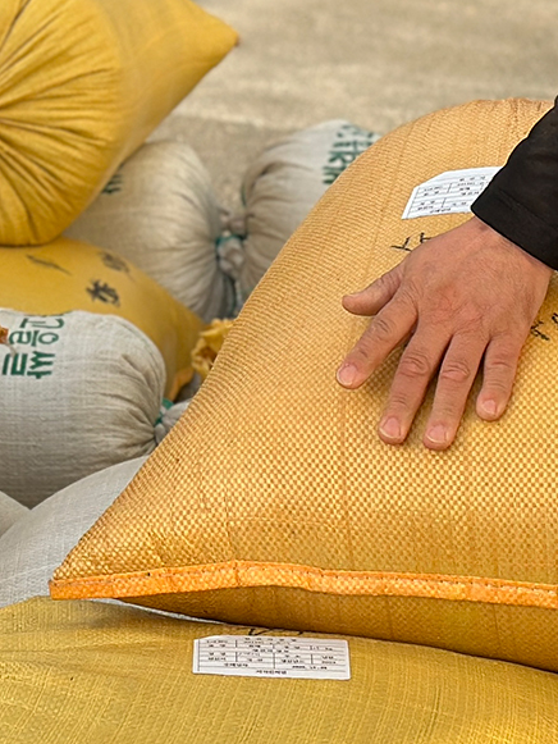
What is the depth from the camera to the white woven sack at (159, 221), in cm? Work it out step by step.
Edge pixels: (77, 218), (231, 314)
Actual size parallel to the image plane ≈ 29.7 cm
Size in pixels = √((231 − 77)² + (314 − 218)²) = 181 px
Focal length ≈ 1480 px
Depth = focal length × actual size / size in pixels = 1480 × 29.7 / 181 = 242.9 cm
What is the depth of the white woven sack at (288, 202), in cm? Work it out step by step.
Edge pixels: (377, 133), (238, 304)
Actual size parallel to the image plane ≈ 35.6 cm
Size in pixels = √((377 − 238)² + (304 − 133)²) = 220 px
Depth = focal length × actual size / size in pixels = 1480 × 35.6 / 220 = 239.5 cm
